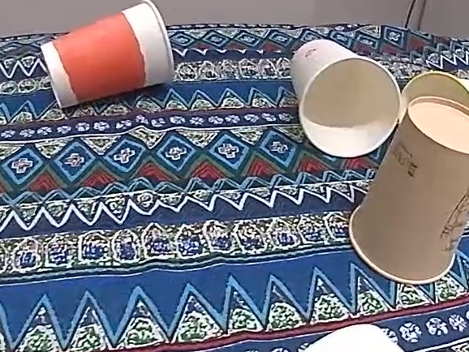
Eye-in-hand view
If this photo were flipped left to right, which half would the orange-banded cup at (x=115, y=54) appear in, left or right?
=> right
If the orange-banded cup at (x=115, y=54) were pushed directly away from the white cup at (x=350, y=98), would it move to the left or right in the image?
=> left
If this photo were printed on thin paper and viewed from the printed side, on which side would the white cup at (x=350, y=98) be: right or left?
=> right
